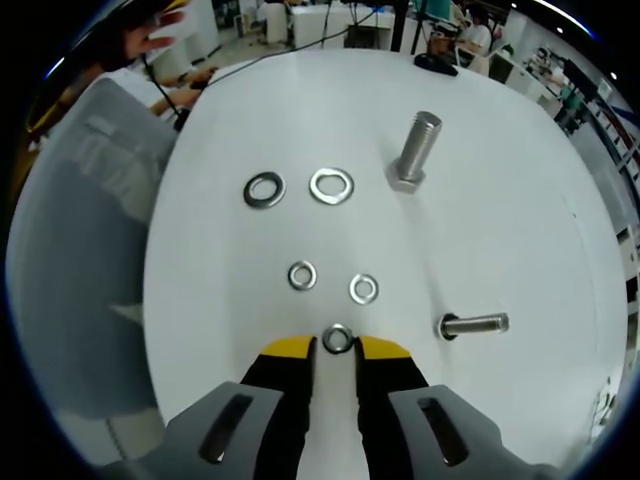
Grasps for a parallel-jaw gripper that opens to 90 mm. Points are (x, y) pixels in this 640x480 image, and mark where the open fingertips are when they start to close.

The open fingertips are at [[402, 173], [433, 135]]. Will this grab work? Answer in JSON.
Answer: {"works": true}

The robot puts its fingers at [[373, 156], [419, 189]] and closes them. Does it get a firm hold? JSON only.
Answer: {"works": false, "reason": "misses"}

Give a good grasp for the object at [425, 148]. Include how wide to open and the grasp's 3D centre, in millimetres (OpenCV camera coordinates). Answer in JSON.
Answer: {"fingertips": [[390, 139], [441, 164]], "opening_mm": 41, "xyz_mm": [64, -66, 132]}

